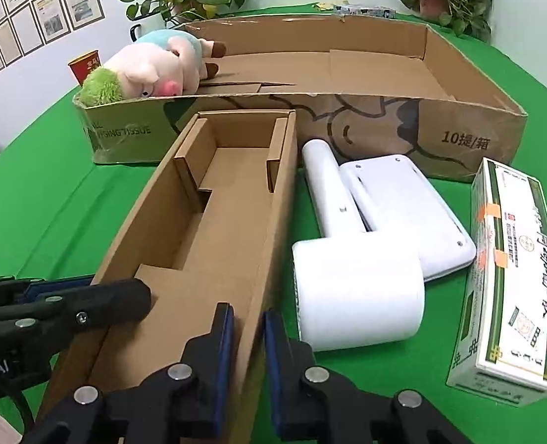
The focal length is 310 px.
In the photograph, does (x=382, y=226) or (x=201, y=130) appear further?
(x=201, y=130)

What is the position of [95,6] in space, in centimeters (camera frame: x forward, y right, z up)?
(102.4, -84.4, 109.2)

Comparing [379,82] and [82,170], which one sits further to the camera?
[379,82]

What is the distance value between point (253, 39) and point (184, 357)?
54.0cm

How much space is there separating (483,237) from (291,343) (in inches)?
5.69

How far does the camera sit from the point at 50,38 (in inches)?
44.46

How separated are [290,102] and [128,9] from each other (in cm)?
106.0

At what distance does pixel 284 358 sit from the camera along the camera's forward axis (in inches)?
3.27

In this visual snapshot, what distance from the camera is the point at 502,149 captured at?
0.20 metres

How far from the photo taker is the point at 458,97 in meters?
0.32

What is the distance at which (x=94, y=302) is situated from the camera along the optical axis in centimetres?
10.6

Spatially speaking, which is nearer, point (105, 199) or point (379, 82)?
point (105, 199)

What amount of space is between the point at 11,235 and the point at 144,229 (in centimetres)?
23.2

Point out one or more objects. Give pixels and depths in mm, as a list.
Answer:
- long narrow box [226,218]: 183 mm
- plush pig [152,72]: 248 mm
- green worktop [58,189]: 282 mm
- big open carton [434,124]: 202 mm

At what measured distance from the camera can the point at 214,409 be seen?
2.46 inches

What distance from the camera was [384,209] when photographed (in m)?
0.19

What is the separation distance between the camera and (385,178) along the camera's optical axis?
20.6cm

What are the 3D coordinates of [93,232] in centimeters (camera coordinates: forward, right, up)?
(22.9, -15.4, -0.8)
